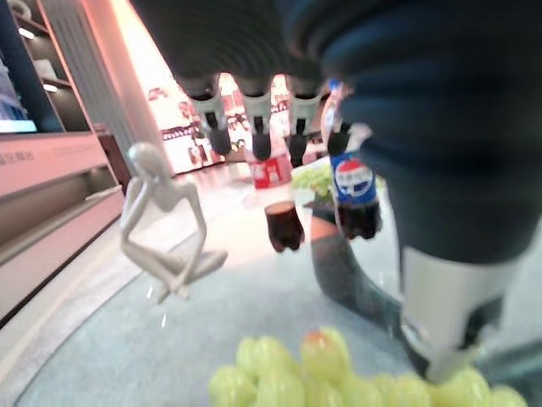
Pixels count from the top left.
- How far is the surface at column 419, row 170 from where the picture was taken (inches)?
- 2.1 inches
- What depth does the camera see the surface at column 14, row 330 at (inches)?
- 41.0 inches
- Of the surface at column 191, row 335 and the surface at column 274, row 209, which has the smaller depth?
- the surface at column 191, row 335
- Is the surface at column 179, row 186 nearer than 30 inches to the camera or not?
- yes
